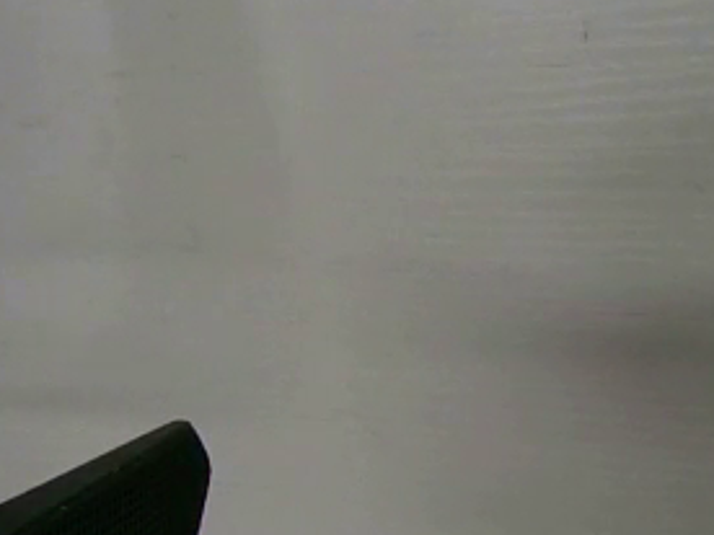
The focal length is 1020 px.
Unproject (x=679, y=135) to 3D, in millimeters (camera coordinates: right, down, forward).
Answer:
(75, -31, 230)

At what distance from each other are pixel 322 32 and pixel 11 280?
134 mm

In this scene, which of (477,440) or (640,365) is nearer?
(640,365)

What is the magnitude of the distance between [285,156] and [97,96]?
2.19 inches

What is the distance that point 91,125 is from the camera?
0.971ft

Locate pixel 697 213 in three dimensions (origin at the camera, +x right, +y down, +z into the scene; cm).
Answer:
(8.1, -1.3, 23.5)

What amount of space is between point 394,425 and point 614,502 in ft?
0.218

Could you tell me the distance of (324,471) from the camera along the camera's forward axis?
30.9 cm

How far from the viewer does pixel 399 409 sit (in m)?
0.290

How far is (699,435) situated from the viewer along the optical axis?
25.5cm

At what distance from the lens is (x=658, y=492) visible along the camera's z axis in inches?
10.49

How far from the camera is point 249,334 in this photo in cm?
30.1

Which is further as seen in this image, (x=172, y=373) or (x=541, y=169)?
(x=172, y=373)

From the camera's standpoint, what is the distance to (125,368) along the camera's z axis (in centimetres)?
32.4

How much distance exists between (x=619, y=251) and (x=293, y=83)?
0.092m

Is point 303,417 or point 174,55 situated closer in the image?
point 174,55

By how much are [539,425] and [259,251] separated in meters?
0.090

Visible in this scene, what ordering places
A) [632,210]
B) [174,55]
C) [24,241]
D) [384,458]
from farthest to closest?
[24,241] > [384,458] > [174,55] > [632,210]

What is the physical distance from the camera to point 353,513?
311 millimetres

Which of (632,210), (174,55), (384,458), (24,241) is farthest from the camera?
(24,241)

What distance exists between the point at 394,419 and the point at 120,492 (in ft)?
0.549

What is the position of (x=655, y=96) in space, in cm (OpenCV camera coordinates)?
(6.9, -4.0, 23.0)

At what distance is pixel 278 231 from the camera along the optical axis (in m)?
0.284
